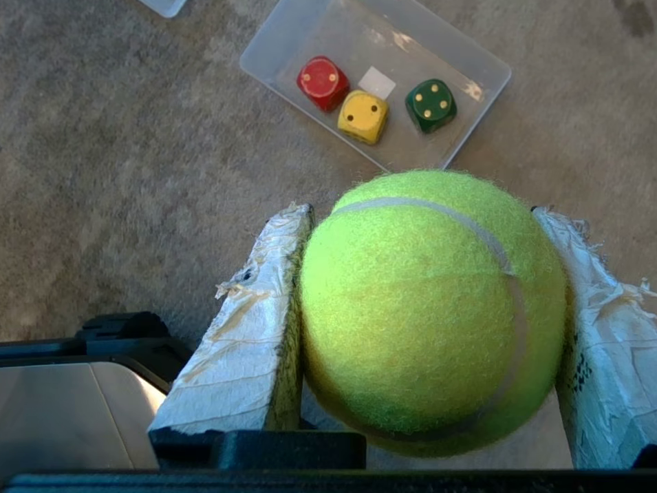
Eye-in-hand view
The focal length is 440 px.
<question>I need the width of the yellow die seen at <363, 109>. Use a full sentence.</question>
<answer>The real width of the yellow die seen at <363, 109> is roughly 2.1 inches.</answer>
